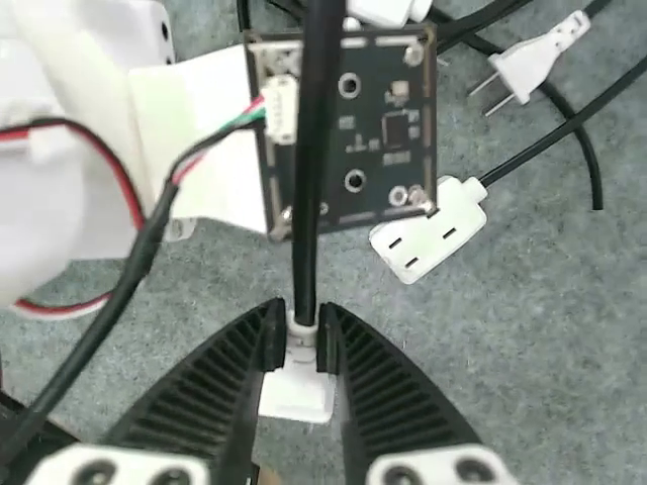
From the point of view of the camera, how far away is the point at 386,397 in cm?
9.3

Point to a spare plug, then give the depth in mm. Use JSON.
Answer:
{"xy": [528, 64], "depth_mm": 194}

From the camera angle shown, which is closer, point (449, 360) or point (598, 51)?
point (598, 51)

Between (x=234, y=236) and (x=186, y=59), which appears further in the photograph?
(x=234, y=236)

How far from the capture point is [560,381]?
0.256 metres

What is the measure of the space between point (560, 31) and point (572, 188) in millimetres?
74

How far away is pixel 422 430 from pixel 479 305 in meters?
0.169

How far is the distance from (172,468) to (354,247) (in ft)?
0.545

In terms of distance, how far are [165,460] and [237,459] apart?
1.7cm

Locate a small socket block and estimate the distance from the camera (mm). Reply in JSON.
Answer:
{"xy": [430, 238], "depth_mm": 209}

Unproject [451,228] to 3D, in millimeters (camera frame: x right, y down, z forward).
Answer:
(54, -6, 207)

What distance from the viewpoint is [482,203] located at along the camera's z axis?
225mm

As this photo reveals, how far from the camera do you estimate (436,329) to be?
0.803ft

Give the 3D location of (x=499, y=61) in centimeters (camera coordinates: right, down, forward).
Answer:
(7.1, -7.7, 19.4)

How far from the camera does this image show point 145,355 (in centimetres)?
24.5

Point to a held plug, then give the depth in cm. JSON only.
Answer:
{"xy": [293, 394], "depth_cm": 13.1}

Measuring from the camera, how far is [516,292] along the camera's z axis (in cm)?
23.9

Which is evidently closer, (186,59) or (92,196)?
(92,196)

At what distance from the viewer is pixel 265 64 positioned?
8.9 cm

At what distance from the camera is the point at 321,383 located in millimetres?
130
